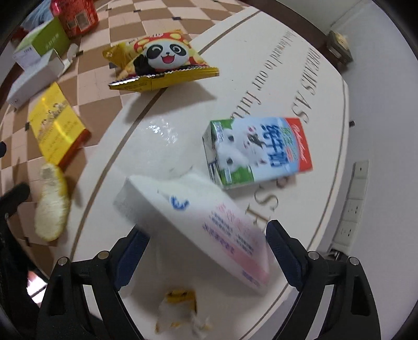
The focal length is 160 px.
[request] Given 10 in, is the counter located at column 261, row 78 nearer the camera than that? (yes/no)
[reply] Yes
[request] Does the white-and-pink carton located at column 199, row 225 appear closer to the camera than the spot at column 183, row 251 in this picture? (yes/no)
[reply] Yes
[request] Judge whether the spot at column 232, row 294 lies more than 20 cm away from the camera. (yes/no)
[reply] No
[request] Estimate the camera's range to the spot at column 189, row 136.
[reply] I'd estimate 12.8 cm.
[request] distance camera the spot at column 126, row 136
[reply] Estimated at 11.9 cm.
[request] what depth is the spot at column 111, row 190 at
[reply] 11.4 cm.
